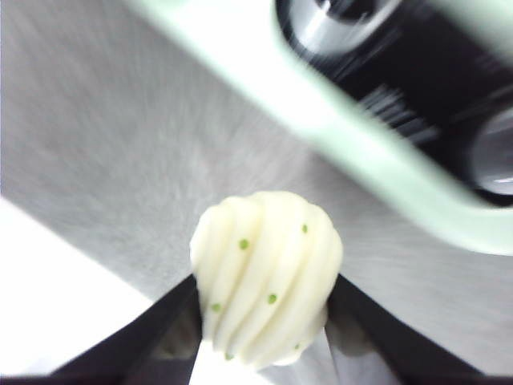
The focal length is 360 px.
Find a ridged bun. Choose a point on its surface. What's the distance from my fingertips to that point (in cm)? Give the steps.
Where the fingertips would meet: at (265, 278), depth ≈ 12.3 cm
Ridged bun: at (266, 241), depth ≈ 9.5 cm
Forward = object depth − fingertip depth = 9.5 − 12.3 = -2.8 cm
Right of the fingertips ≈ 0.0 cm
Down from the fingertips ≈ -1.7 cm
Distance = √(forward² + right² + down²) = √((-2.8)² + 0.0² + (-1.7)²) = 3.3 cm
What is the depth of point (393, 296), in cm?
20.8
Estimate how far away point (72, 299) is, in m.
0.23
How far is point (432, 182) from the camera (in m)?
0.14
